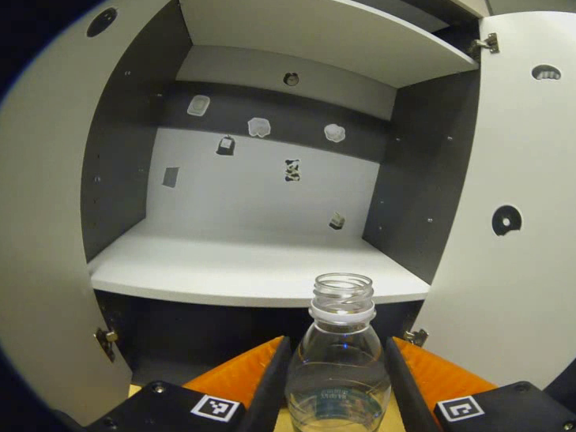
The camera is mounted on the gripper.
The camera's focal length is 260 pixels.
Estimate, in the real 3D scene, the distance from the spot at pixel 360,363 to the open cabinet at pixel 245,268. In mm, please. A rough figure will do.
About 228 mm
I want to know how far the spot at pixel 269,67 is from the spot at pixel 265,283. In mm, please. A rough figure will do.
About 451 mm
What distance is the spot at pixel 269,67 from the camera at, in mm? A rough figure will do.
About 427 mm
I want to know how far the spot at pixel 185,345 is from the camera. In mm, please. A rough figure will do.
About 355 mm
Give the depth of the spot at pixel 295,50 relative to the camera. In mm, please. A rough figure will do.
About 396 mm
